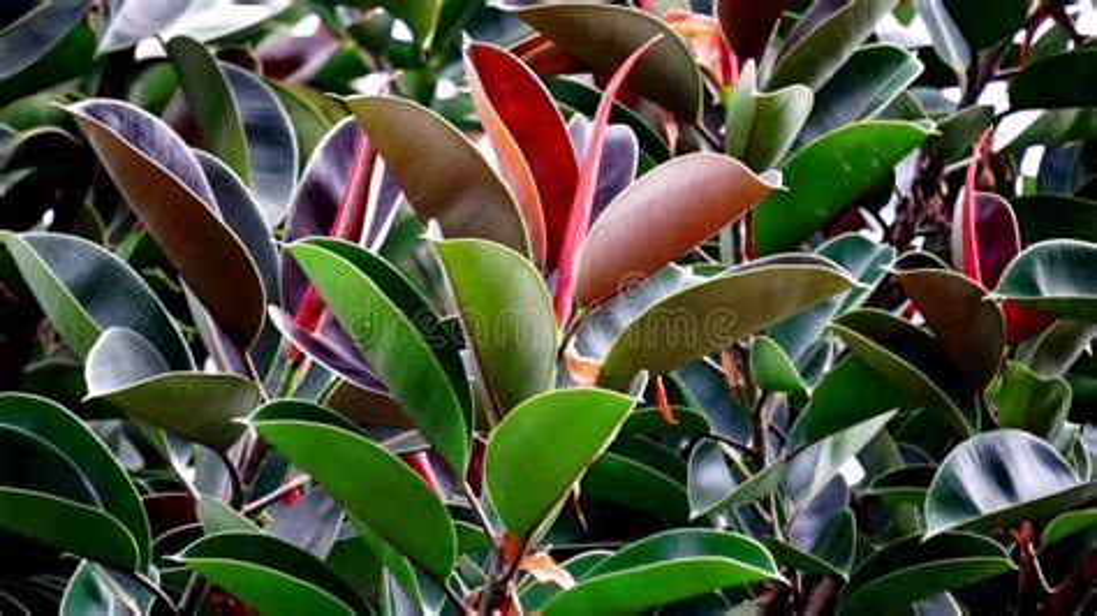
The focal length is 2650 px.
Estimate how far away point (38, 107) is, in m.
1.976
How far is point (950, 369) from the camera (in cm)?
157.7
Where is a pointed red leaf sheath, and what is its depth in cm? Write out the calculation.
Position in the image: (589, 191)
Opposite edges: (556, 320), (649, 40)
Span in pixels = sqrt((649 - 556)^2 + (320 - 40)^2) = 295 px
Physical span: about 15.1 cm
Distance from the camera = focal length * physical span / span in pixels = 2650 * 15.1 / 295 = 135.6 cm
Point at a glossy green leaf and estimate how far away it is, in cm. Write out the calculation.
Position in the image: (177, 211)
Opposite edges: (100, 100), (258, 334)
Span in pixels = sqrt((258 - 100)^2 + (334 - 100)^2) = 282 px
Physical span: about 15.3 cm
Distance from the camera = focal length * physical span / span in pixels = 2650 * 15.3 / 282 = 143.8 cm
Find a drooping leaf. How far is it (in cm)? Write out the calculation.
Position in the image: (718, 316)
Opposite edges: (602, 364), (836, 267)
Span in pixels = sqrt((836 - 602)^2 + (364 - 267)^2) = 253 px
Physical span: about 13.2 cm
Distance from the camera = focal length * physical span / span in pixels = 2650 * 13.2 / 253 = 138.3 cm
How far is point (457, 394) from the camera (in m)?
1.387
